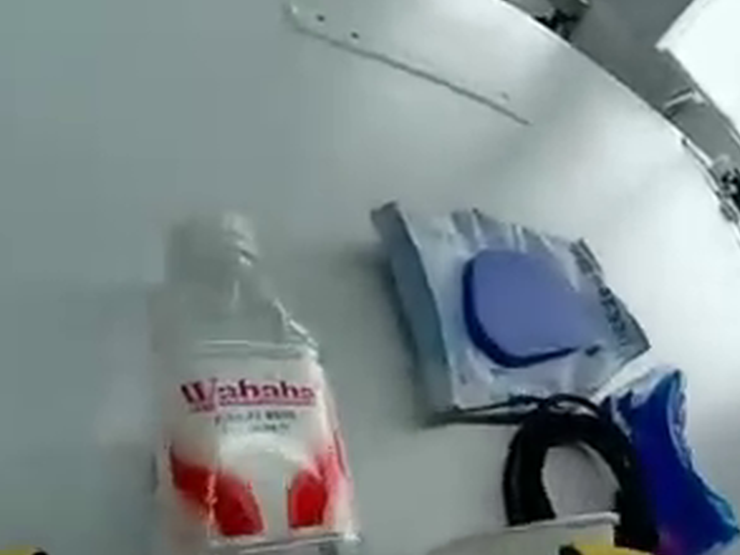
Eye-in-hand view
<question>depth of the spot at column 89, row 500
Roughly is fine. Tell me briefly.</question>
<answer>Its depth is about 14 cm.</answer>
<question>Estimate depth: the spot at column 566, row 155. Roughly is fine. Tell me briefly.</question>
<answer>Close to 57 cm.</answer>
<question>Which is the far one, the spot at column 26, row 253 or the spot at column 8, row 440? Tell me briefly.</question>
<answer>Looks like the spot at column 26, row 253.</answer>
<question>Is the spot at column 3, row 172 nearer to the point the photo was taken from than the spot at column 329, row 104? Answer yes or no.</question>
<answer>yes</answer>
<question>Let me know the depth of the spot at column 344, row 447. Roughly is fine. Tell me briefly.</question>
<answer>Estimated at 20 cm.</answer>
<question>Distance between the spot at column 3, row 172 and the spot at column 344, row 447 please
Roughly is fine. Tell me briefly.</question>
<answer>They're about 19 cm apart.</answer>
<question>What is the distance between the spot at column 329, row 104 and the spot at column 8, row 440, measured point to point? Roughly is fine. Tell me briefly.</question>
<answer>They're about 29 cm apart.</answer>
